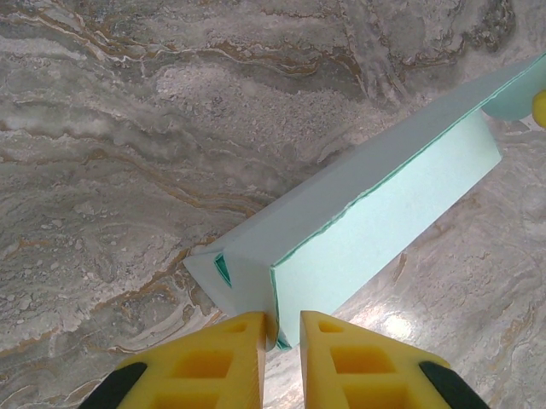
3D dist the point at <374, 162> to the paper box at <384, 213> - 21mm
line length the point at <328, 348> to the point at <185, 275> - 154mm
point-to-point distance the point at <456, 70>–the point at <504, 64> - 74mm
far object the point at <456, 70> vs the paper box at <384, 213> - the point at <456, 70>
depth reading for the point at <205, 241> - 214mm
